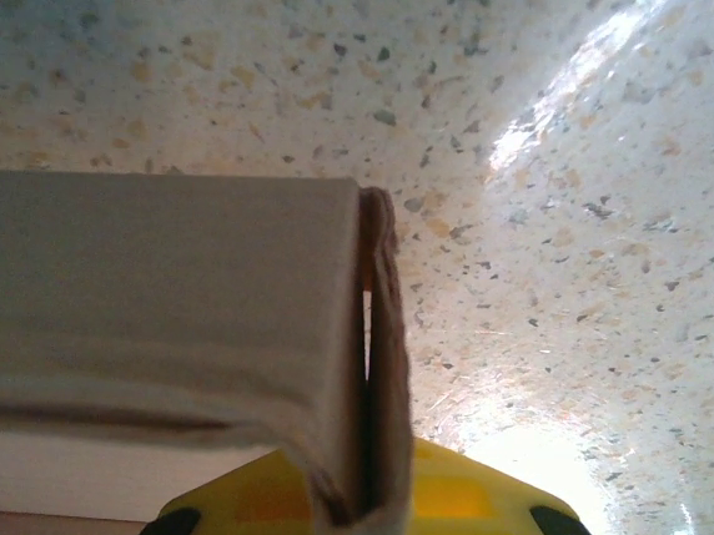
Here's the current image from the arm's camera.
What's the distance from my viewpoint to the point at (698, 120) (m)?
About 0.067 m.
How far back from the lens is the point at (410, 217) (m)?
About 0.083 m.
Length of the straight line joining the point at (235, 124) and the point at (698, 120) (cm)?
About 6.6 cm.
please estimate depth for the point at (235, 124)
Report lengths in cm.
About 7.3 cm.
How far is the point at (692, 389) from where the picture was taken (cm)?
About 10.8 cm.
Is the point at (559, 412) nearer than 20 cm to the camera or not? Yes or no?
Yes.
